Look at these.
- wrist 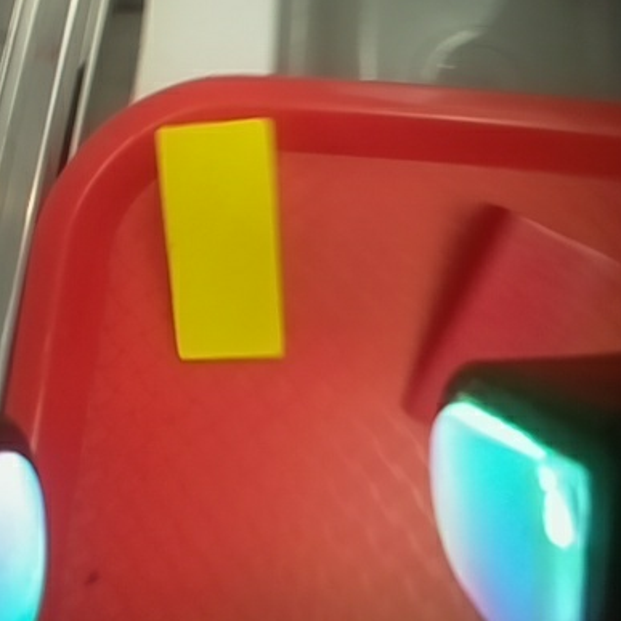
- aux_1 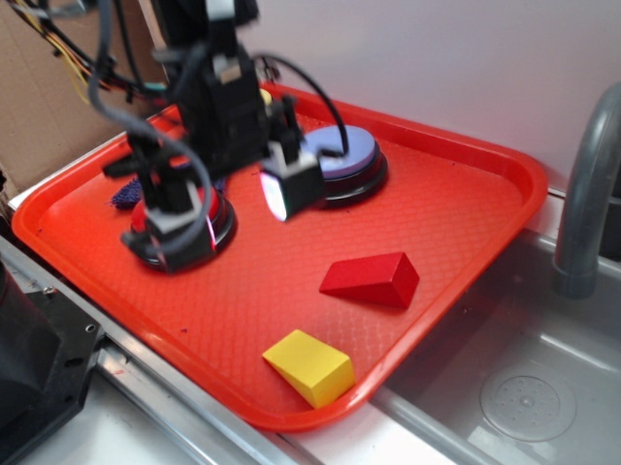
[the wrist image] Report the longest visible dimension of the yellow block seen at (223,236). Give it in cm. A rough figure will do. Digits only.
6
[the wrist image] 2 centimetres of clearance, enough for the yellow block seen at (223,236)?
no
